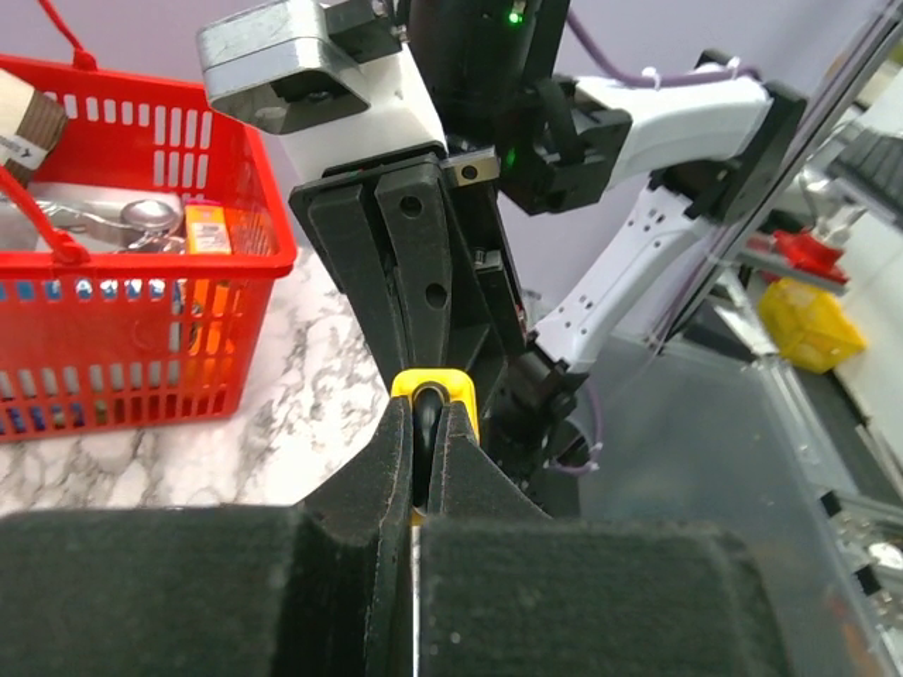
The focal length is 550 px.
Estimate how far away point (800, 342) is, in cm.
263.8
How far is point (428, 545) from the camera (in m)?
0.03
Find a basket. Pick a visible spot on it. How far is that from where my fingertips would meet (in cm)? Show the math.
Where the fingertips would meet: pixel (431, 415), depth ≈ 14.9 cm
Basket: pixel (810, 330), depth ≈ 260.3 cm
Forward = object depth - fingertip depth = 260.3 - 14.9 = 245.4 cm
Right of the fingertips ≈ 169.6 cm
Down from the fingertips ≈ -8.8 cm
Straight-line distance = √(forward² + right² + down²) = √(245.4² + 169.6² + (-8.8)²) = 298.4 cm
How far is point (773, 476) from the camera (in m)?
0.78
